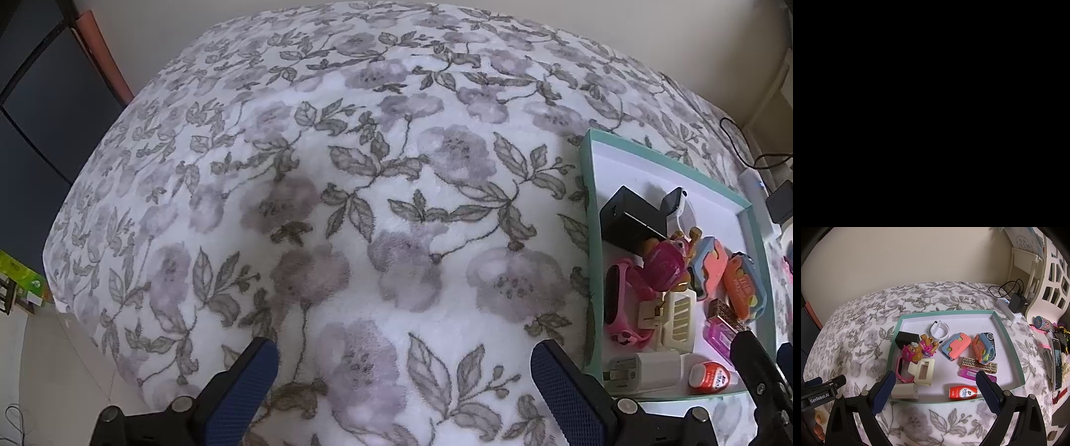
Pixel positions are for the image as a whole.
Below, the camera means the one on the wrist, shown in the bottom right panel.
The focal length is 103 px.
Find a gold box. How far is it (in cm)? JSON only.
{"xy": [977, 366], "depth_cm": 19.0}
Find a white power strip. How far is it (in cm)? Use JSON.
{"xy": [1008, 309], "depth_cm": 27.6}
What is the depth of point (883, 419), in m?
0.15
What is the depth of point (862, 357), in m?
0.25
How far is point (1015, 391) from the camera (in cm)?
15.8
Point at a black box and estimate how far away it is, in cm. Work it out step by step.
Position in the image: (907, 337)
Endpoints: (895, 342), (916, 333)
Size in the image = √((916 - 895)² + (342 - 333)²) = 23 px
Physical size ≈ 5.1 cm
Depth = focal length · physical size / size in the image = 103 · 5.1 / 23 = 22.8 cm
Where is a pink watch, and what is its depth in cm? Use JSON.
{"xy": [897, 370], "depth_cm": 19.7}
